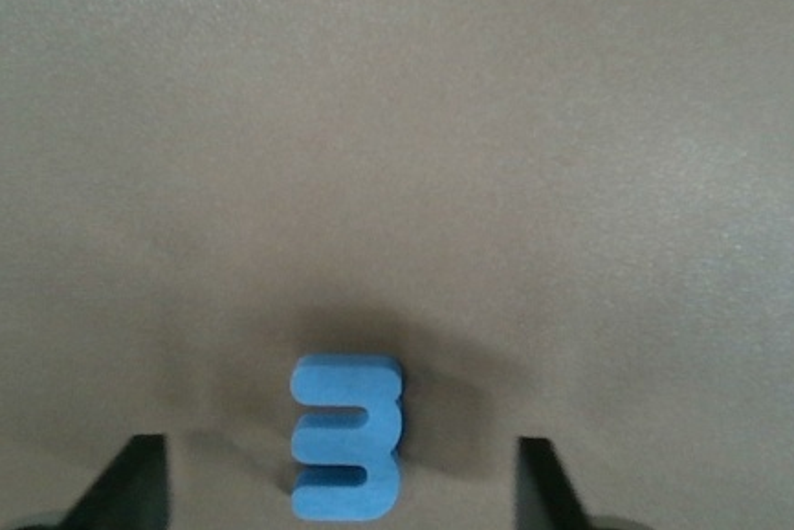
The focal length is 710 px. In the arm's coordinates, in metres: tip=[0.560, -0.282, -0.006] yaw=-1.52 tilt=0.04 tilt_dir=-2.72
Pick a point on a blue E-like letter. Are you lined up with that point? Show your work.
Blue E-like letter: at (349, 481)
Spot straight below the gripper: (340, 487)
Offset right in the picture ≈ 0.002 m
Offset up in the picture ≈ 0.005 m
Picture right, in the arm's axes = (cos(yaw), sin(yaw)) = (cos(-1.52), sin(-1.52)) = (0.051, -0.999)
Picture up, in the arm's axes = (-sin(yaw), cos(yaw)) = (0.999, 0.051)
Move = offset right × picture right + offset up × picture up = 0.002 × (0.051, -0.999) + 0.005 × (0.999, 0.051) = (0.005, -0.002) m
New position = tip + move = (0.560, -0.282) + (0.005, -0.002) = (0.565, -0.284) m
Distance to move = √(0.005² + (-0.002)²) = 0.005 m
Lined up (within 0.02 m)? 0.005 < 0.02, so yes
